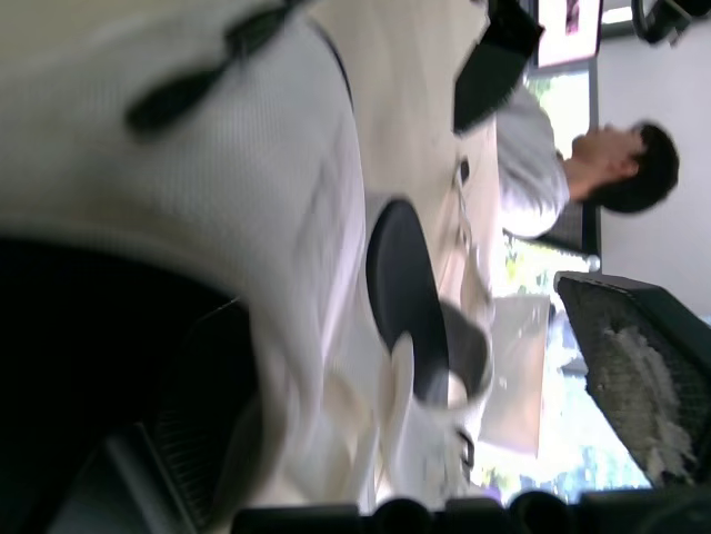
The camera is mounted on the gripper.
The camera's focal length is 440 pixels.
Between pixel x=626, y=408 and pixel x=522, y=63, the object deeper in the scene is pixel x=522, y=63.
Between pixel x=669, y=307 and pixel x=300, y=462, the object deeper in the scene is pixel x=300, y=462.
Between pixel x=348, y=403 and pixel x=398, y=462, the object deeper in the scene is pixel x=398, y=462.
The estimated depth of pixel x=673, y=346 from the camera is 6.5 cm.
The segment joining pixel x=673, y=346 and pixel x=522, y=63 has a length of 17.4 cm.
